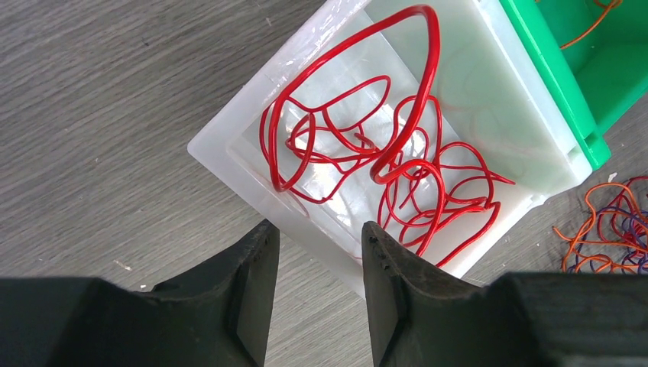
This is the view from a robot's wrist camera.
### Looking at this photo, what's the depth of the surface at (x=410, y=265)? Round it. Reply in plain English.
The depth of the surface at (x=410, y=265) is 4 inches.

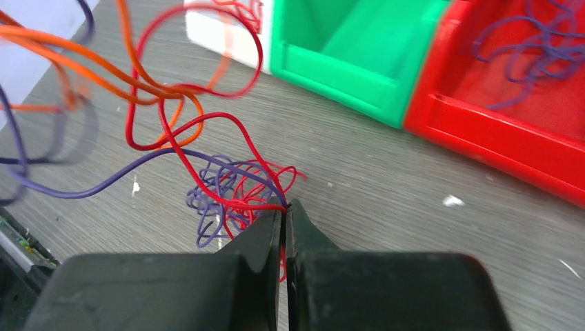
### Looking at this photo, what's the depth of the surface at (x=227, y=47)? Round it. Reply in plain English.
The depth of the surface at (x=227, y=47) is 11 inches.

